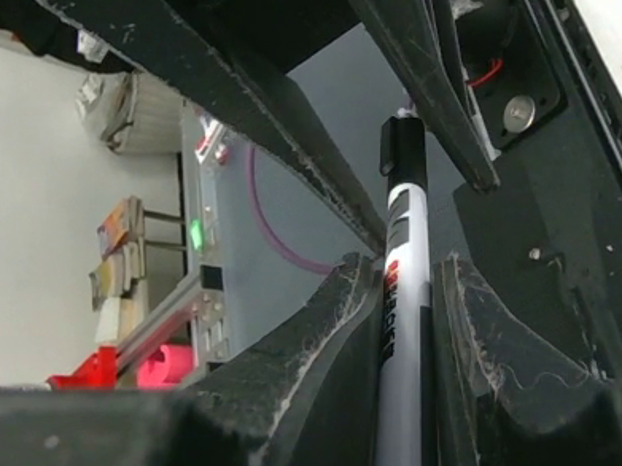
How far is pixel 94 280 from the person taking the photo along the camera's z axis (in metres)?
2.581

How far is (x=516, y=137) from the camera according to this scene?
0.498 meters

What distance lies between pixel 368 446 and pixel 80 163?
289.3 cm

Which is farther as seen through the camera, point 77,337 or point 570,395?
point 77,337

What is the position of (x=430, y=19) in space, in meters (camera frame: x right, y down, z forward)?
(0.034, -0.060, 0.188)

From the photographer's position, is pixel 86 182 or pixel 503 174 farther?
pixel 86 182

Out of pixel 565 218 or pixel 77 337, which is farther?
pixel 77 337

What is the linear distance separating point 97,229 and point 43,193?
0.230 metres

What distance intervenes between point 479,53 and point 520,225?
140 millimetres

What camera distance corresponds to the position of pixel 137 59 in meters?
0.183

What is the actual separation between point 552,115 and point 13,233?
2.391m

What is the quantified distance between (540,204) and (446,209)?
95 mm

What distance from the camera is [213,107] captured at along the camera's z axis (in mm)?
193

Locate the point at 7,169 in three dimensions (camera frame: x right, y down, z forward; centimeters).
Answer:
(-107.3, -23.6, 266.3)

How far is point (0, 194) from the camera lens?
260.4 centimetres

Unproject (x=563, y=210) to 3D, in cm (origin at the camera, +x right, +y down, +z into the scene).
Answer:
(17.5, -1.5, 45.7)

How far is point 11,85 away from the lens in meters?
2.845

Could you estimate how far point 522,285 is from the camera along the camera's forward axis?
1.556ft

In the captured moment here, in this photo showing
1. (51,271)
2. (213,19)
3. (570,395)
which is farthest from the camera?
(51,271)

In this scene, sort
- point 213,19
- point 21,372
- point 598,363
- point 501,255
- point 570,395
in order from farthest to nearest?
point 21,372 → point 501,255 → point 598,363 → point 213,19 → point 570,395

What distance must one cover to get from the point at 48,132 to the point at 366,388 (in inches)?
115.83

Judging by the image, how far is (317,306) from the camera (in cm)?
10.7

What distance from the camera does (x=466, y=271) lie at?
0.400 feet
